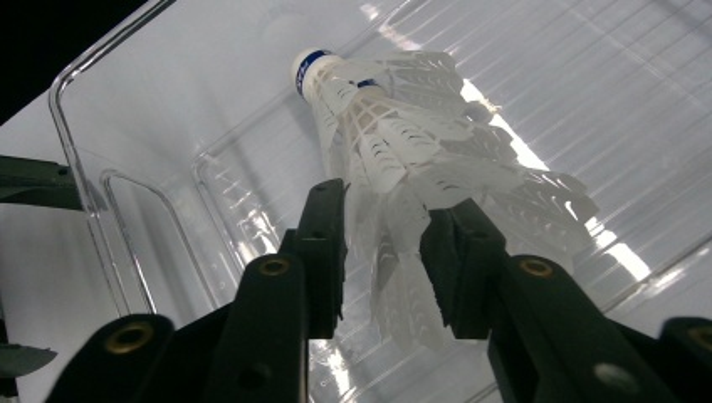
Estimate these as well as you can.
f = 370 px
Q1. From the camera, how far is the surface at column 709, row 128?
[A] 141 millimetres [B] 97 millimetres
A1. A

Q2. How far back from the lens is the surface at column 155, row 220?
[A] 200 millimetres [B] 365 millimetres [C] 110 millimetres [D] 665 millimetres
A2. A

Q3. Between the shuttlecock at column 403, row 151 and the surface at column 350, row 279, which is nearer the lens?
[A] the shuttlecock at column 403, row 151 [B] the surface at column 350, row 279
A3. A

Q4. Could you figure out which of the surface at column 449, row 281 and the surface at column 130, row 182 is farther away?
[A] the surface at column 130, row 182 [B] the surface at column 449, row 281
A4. A

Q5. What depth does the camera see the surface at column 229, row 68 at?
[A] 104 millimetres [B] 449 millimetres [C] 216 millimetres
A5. C

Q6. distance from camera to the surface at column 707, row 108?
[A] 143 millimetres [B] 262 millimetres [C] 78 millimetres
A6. A

